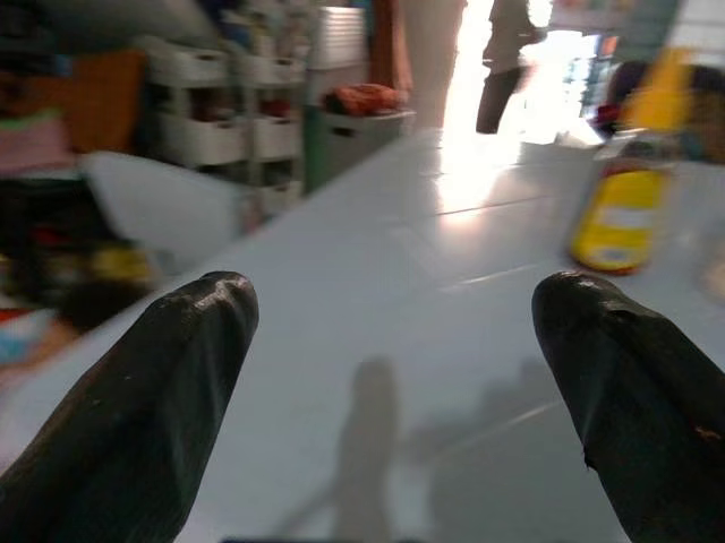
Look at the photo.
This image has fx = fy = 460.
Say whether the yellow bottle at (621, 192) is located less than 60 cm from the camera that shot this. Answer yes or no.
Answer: yes
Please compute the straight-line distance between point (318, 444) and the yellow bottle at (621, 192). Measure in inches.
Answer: approx. 10.0 in
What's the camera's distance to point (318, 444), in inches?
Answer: approx. 8.2 in
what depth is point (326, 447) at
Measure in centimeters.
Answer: approx. 20.7 cm
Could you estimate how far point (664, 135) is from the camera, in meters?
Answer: approx. 0.290 m
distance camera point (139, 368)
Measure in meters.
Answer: approx. 0.064 m
